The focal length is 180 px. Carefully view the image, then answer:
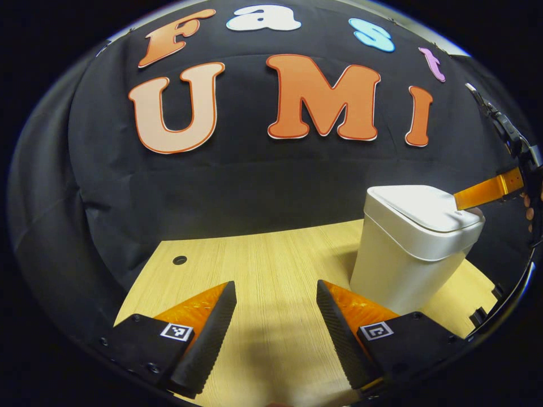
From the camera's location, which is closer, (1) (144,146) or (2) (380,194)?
(2) (380,194)

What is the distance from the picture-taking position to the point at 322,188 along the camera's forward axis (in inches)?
22.04

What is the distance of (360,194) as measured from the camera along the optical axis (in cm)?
59.5

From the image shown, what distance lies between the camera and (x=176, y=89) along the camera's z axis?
326mm

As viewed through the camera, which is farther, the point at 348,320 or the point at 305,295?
the point at 305,295

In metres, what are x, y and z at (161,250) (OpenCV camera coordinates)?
(-0.403, 0.190, 0.554)

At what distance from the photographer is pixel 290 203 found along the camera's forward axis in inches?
22.54

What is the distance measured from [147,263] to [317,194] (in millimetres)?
644

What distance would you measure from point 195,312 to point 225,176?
0.443 m

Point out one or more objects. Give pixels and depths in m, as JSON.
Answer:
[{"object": "white garbage bin", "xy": [410, 249], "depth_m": 0.181}]

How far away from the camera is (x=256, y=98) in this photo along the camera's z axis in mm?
382

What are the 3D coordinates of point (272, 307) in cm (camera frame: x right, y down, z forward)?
(0.2, 27.4, 35.8)

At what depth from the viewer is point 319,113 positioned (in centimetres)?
42.6

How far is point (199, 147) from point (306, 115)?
297 mm

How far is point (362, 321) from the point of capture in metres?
0.071

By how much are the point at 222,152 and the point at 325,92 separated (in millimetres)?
339

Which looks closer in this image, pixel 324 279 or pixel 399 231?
pixel 399 231

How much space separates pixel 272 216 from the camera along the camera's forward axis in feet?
1.944
